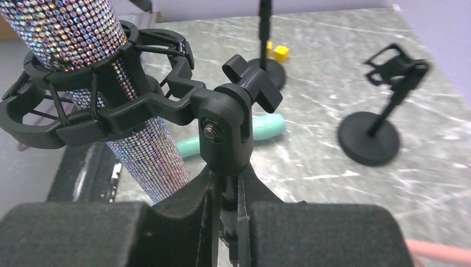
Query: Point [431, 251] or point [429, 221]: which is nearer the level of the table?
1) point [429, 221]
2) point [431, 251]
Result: 1) point [429, 221]
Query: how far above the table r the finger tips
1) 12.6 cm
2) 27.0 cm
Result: 2) 27.0 cm
